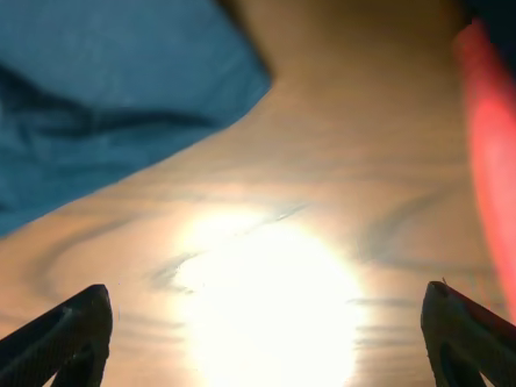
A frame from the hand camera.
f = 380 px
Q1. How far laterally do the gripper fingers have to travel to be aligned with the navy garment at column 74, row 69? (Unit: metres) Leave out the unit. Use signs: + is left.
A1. 0.124

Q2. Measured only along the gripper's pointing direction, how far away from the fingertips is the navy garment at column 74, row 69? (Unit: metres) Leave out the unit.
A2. 0.177

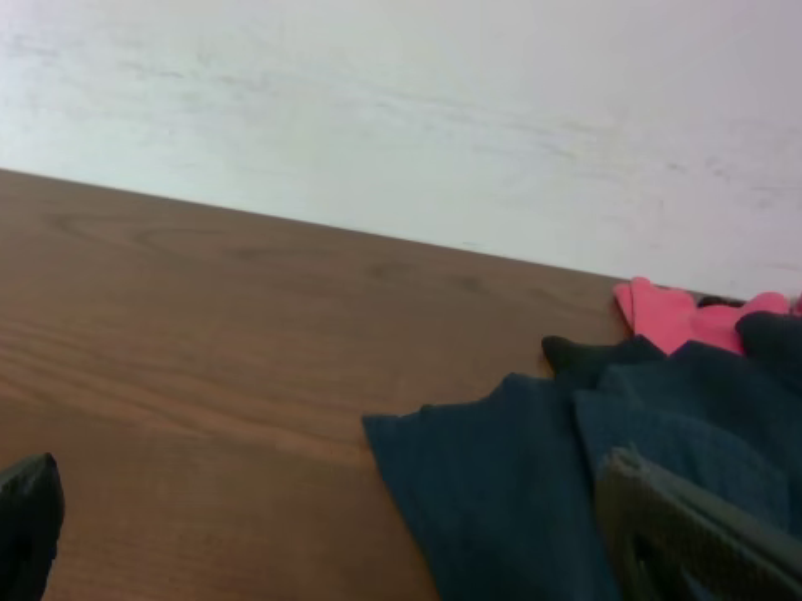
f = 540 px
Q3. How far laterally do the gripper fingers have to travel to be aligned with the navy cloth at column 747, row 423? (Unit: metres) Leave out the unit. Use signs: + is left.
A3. -0.276

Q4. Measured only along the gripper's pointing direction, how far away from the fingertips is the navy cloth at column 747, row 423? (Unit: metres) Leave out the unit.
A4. 0.216

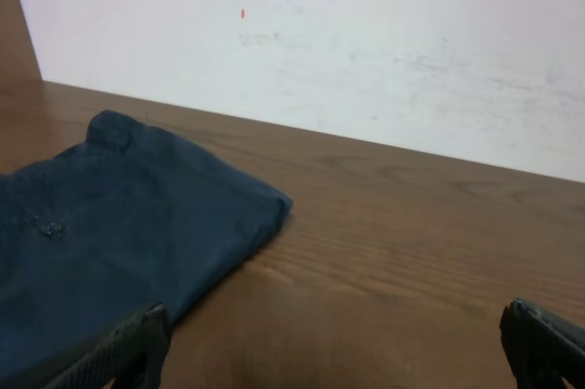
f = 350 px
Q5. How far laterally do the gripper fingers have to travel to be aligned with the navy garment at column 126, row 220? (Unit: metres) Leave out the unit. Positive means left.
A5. 0.189

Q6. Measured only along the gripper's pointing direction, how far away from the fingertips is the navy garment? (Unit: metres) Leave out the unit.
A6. 0.200

